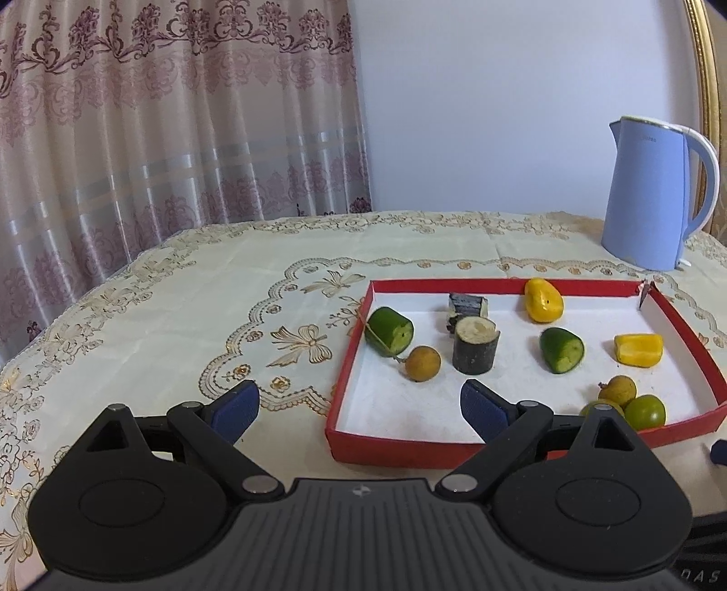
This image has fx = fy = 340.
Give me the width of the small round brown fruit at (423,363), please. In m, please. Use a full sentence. A gripper closing on the small round brown fruit at (423,363) needs an opening of about 0.030 meters.
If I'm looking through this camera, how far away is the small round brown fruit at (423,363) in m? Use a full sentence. The depth of the small round brown fruit at (423,363) is 0.244 meters.
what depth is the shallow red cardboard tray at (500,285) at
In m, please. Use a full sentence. The shallow red cardboard tray at (500,285) has a depth from the camera of 0.317 meters.
